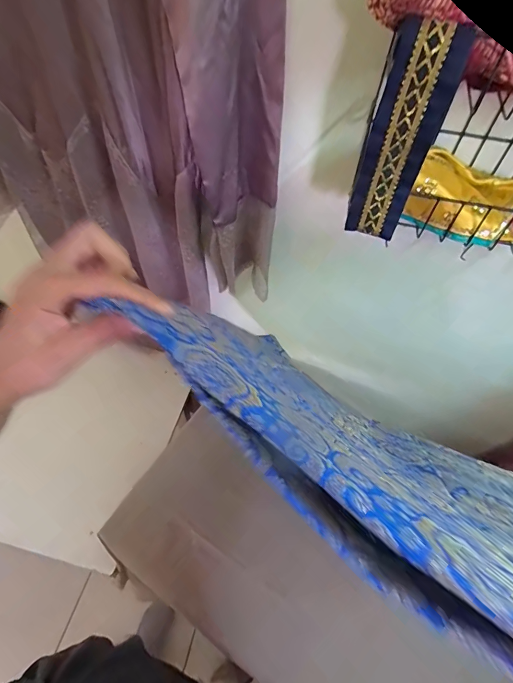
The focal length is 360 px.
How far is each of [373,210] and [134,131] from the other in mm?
324

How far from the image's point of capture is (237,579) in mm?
640

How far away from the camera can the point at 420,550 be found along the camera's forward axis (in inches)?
6.41

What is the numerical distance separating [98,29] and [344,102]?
276mm

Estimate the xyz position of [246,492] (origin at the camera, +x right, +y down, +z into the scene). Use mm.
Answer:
(-19, 279, 673)

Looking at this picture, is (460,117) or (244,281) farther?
(244,281)

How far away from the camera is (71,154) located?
0.497m

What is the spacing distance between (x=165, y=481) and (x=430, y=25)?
677mm

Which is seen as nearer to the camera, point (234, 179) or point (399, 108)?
point (399, 108)

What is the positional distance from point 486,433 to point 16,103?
111.4cm

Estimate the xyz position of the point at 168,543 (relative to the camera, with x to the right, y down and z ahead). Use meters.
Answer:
(-0.153, 0.350, 0.630)

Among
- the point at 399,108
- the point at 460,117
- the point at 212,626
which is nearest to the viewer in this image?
the point at 399,108

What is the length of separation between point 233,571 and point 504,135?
2.459ft

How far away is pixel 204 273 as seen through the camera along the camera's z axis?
633 mm

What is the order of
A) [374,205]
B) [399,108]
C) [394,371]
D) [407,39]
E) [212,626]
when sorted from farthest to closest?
[394,371]
[212,626]
[374,205]
[399,108]
[407,39]

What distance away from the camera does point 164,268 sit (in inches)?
25.80

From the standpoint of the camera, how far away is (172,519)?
0.639 meters

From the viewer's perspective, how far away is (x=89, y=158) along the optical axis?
51.2 cm

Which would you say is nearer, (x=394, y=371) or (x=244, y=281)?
(x=244, y=281)

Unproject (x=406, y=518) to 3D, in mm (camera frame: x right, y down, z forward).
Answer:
(74, 88, 180)

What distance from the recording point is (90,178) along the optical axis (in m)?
0.538

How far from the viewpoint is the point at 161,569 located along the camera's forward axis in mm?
620

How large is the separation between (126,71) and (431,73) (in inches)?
13.08
